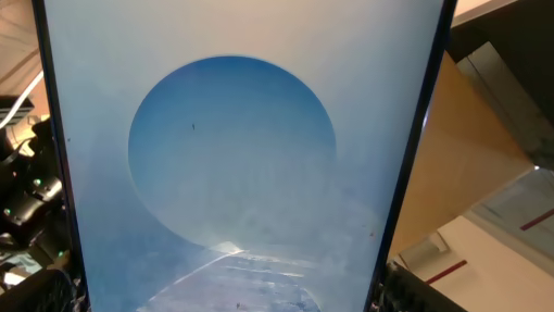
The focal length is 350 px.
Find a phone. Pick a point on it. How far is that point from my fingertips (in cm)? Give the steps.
Where the fingertips would meet: pixel (227, 275), depth: about 9.5 cm
Phone: pixel (241, 66), depth: about 7.3 cm
Ahead = object depth - fingertip depth = 7.3 - 9.5 = -2.2 cm
Right of the fingertips: about 0.3 cm
Down from the fingertips: about -5.1 cm
Straight-line distance = sqrt(ahead^2 + right^2 + down^2) = sqrt((-2.2)^2 + 0.3^2 + (-5.1)^2) = 5.6 cm
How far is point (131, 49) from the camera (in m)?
0.072
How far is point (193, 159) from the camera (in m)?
0.080
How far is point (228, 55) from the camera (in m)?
0.072
